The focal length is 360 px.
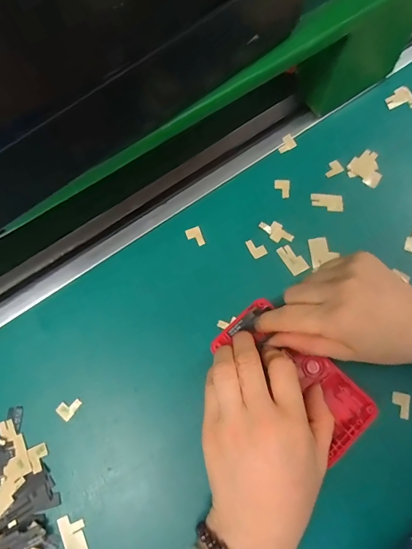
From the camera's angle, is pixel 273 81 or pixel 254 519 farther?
pixel 273 81

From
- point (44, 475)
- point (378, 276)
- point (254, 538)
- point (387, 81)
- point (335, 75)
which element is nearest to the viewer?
point (254, 538)

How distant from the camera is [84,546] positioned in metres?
0.261

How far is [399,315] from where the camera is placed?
236 mm

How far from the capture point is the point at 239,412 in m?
0.233

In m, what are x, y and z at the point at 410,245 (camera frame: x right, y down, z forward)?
(0.178, -0.025, 0.316)

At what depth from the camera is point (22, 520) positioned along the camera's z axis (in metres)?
0.262

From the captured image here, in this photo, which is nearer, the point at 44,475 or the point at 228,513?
the point at 228,513

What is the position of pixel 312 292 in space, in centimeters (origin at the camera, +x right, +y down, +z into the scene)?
(7.5, 1.3, 25.7)

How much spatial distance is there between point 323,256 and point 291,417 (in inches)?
5.66

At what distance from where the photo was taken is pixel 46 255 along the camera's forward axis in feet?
1.052

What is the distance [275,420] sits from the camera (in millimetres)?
229

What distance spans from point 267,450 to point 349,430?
0.258 ft

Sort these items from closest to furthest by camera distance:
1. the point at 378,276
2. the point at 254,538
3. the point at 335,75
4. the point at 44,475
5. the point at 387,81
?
the point at 254,538
the point at 378,276
the point at 44,475
the point at 335,75
the point at 387,81

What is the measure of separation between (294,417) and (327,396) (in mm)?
58

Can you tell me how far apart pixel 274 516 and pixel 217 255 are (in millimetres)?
322

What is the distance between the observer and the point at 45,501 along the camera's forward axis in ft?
0.874

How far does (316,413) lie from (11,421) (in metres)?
0.236

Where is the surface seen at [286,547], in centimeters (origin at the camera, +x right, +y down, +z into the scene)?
(4.7, 16.1, 21.4)

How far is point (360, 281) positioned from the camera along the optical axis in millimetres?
240

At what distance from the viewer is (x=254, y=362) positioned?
0.247 meters

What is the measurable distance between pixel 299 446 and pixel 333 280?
4.33 inches

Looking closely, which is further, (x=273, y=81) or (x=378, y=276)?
(x=273, y=81)
